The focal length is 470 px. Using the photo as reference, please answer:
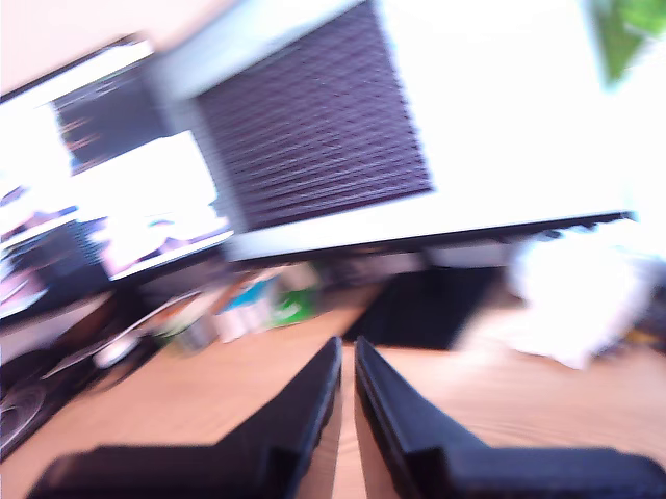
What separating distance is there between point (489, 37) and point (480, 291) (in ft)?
1.029

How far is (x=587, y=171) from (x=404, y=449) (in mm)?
388

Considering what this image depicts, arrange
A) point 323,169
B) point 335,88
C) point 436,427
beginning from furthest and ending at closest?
point 323,169
point 335,88
point 436,427

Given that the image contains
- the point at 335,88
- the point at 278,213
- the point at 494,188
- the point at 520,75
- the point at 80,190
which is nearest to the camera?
the point at 520,75

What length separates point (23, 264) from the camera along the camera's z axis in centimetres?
86.2

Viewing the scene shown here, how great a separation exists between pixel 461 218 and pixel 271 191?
26.0 centimetres

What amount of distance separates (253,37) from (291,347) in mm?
407

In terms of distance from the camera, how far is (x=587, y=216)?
16.16 inches

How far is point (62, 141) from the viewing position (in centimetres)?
77.7

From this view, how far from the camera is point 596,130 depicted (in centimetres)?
38.0

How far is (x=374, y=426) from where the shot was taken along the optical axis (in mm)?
93

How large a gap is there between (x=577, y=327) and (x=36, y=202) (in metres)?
0.843

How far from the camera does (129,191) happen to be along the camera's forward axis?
802mm

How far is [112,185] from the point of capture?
0.799 metres

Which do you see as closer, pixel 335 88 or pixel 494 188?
pixel 494 188

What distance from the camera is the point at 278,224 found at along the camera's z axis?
25.25 inches

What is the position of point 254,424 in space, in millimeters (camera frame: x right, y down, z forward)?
(-15, 31, 85)

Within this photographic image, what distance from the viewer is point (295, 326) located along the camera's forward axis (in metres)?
0.734

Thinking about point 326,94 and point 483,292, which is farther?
point 483,292

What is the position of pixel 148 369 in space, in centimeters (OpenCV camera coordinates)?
(-32.3, 20.4, 80.6)

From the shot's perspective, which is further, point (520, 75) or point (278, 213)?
point (278, 213)

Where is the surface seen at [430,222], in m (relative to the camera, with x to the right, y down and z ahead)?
(0.097, -0.028, 0.503)

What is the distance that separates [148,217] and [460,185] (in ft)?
1.861
